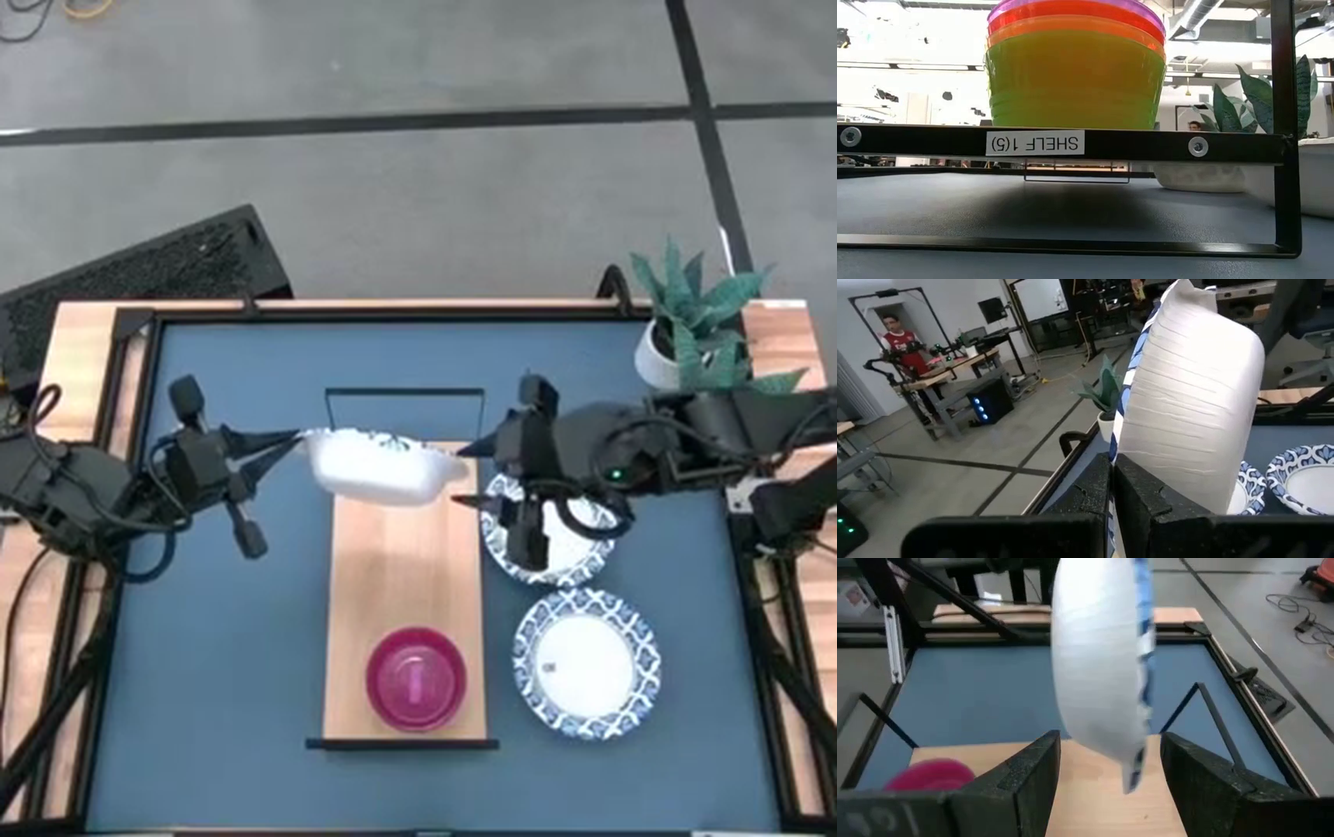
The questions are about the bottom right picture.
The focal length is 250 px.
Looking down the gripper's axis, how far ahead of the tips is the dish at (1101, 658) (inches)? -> ~0.3 inches.
